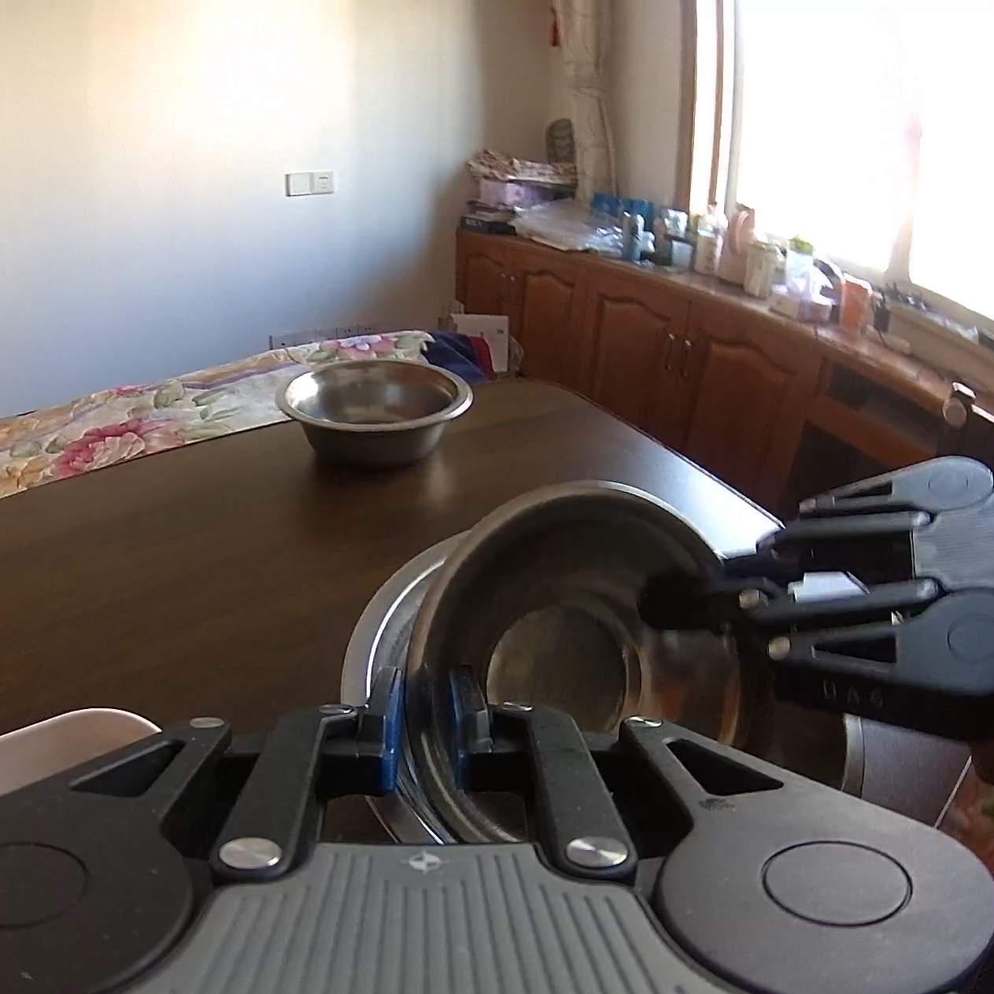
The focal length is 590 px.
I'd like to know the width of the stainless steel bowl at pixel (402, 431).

Around 0.11 m across.

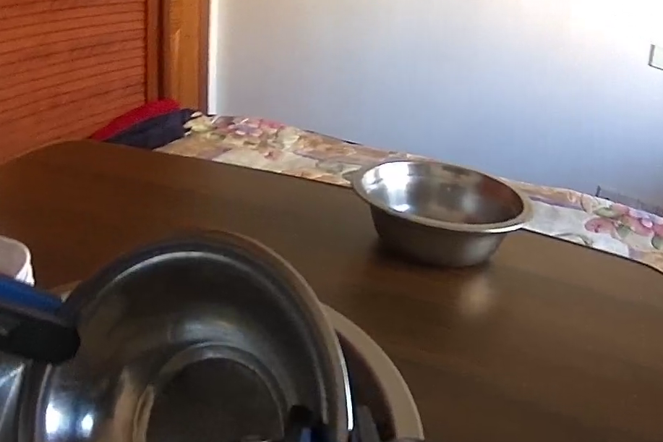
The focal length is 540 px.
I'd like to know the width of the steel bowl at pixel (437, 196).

Around 0.10 m across.

